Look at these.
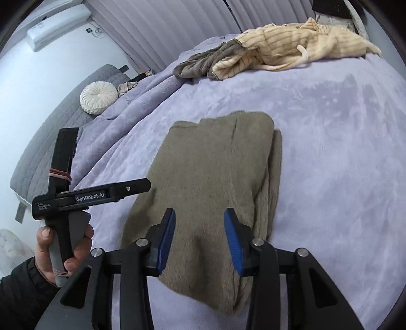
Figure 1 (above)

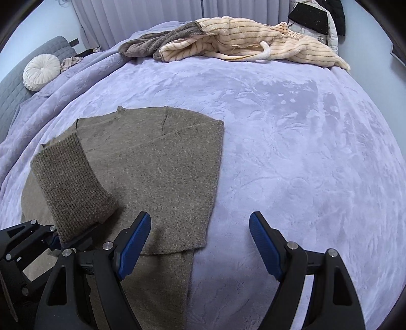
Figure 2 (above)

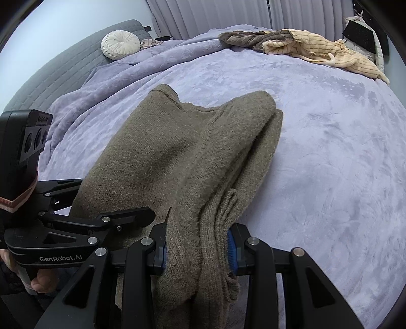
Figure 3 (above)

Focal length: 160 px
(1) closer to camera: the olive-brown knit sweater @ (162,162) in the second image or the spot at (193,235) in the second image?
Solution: The spot at (193,235) in the second image
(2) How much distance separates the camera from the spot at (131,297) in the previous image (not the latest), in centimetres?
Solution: About 10.5cm
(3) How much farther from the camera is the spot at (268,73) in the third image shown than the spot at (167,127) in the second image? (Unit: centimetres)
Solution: 11.3cm
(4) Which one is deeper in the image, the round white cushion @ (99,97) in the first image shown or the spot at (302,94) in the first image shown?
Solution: The round white cushion @ (99,97) in the first image shown
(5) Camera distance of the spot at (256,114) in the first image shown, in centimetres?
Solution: About 20.2cm
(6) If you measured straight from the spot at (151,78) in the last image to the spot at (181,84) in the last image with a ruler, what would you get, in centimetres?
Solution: About 21.7cm
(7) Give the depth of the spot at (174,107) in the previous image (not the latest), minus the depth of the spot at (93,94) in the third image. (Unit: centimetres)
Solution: -24.4cm
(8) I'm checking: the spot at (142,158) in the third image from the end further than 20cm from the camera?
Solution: Yes
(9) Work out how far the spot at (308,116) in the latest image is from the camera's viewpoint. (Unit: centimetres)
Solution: About 21.0cm
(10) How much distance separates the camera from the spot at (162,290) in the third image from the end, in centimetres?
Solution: About 15.9cm
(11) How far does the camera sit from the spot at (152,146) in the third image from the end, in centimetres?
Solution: About 38.1cm
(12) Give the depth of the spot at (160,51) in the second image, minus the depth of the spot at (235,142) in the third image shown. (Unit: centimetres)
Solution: 19.5cm
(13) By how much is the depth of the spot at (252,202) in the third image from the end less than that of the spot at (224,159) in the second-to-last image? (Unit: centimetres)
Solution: 2.3cm
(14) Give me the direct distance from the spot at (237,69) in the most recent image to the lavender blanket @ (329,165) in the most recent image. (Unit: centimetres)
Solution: About 36.5cm
